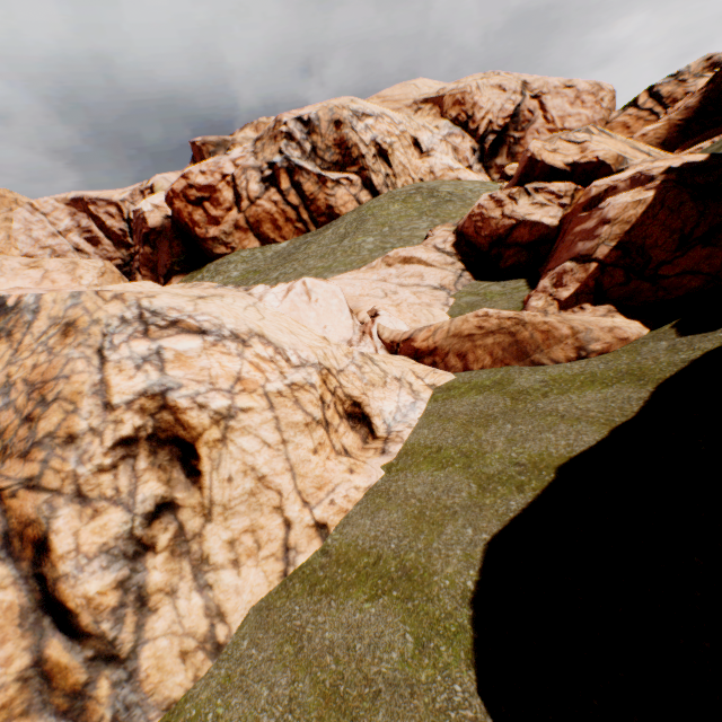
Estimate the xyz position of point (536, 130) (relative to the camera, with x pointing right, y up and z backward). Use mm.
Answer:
(27714, 36447, -57031)

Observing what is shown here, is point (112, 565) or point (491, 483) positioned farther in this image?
point (491, 483)

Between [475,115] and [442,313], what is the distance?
173 feet

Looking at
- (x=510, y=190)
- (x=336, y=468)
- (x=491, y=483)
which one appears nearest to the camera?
(x=491, y=483)

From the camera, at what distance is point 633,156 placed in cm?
2117

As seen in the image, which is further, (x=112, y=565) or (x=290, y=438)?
(x=290, y=438)

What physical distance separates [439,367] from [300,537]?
7.21m

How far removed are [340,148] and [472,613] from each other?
49.3 meters

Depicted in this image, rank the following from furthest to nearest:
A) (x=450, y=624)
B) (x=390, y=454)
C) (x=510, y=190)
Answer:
(x=510, y=190), (x=390, y=454), (x=450, y=624)

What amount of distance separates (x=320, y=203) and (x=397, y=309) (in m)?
31.7

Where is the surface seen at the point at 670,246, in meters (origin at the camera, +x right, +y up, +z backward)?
(9.94, 3.67, -11.59)

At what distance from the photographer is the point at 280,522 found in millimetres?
7242

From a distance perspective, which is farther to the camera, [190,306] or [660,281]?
[660,281]

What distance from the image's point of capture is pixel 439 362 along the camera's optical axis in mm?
12375

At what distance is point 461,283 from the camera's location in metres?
20.3

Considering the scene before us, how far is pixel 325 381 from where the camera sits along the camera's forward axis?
899 centimetres

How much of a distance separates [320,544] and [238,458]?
2.46 metres

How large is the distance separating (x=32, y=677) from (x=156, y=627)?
5.04 feet

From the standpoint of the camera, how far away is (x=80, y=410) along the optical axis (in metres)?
6.17

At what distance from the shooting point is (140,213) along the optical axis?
5141 cm

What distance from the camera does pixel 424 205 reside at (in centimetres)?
3678

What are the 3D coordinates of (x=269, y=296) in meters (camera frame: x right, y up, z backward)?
(-3.65, 2.58, -14.34)

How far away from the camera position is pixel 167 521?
636cm
